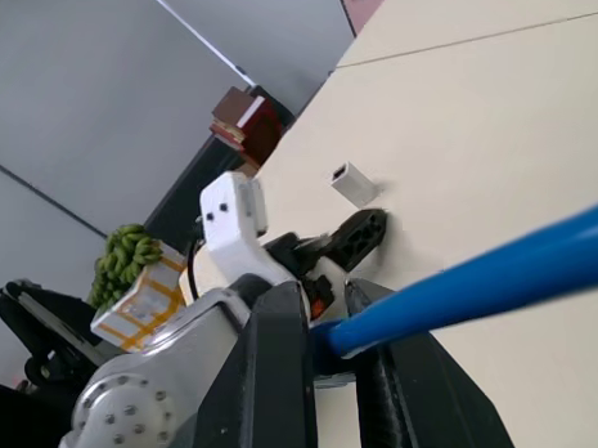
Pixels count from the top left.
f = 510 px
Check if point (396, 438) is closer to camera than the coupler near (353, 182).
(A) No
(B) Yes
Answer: B
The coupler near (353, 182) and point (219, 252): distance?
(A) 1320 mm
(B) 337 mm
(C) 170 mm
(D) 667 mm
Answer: C
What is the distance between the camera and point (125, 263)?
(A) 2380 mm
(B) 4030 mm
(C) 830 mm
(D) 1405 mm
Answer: D
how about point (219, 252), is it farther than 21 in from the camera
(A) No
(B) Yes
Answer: A
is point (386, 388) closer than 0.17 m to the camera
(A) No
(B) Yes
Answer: B
